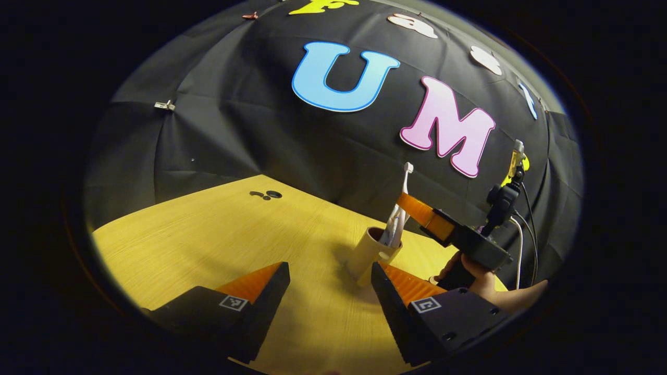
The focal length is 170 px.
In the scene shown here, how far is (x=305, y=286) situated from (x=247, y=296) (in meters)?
0.174

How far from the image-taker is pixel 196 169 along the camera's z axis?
49.8 cm

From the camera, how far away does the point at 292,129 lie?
0.510 meters

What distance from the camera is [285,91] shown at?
1.449 feet

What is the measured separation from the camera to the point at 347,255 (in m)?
0.340

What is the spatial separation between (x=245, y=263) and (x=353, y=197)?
1.435 ft

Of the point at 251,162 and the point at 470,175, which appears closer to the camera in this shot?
the point at 470,175

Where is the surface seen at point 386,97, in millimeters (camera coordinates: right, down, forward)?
(165, -328, 411)

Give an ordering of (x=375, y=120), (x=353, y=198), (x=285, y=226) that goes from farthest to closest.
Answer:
1. (x=353, y=198)
2. (x=375, y=120)
3. (x=285, y=226)

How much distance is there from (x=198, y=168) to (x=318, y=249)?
585 millimetres

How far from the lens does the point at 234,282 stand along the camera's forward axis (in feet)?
0.299

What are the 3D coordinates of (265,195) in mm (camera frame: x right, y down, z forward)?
(-199, 11, 471)

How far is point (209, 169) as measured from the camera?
532 millimetres

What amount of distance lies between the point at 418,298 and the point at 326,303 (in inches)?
7.18

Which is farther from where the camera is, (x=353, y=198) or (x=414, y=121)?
(x=353, y=198)

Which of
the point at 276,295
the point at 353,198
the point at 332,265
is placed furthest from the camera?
the point at 353,198

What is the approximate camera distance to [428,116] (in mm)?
411

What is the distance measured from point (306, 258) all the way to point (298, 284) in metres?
0.073

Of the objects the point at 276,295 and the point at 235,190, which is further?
the point at 235,190

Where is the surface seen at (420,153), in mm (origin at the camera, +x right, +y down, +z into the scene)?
(281, -139, 467)

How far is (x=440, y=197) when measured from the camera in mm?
513

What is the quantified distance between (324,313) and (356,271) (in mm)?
111

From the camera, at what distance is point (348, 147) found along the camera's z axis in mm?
507
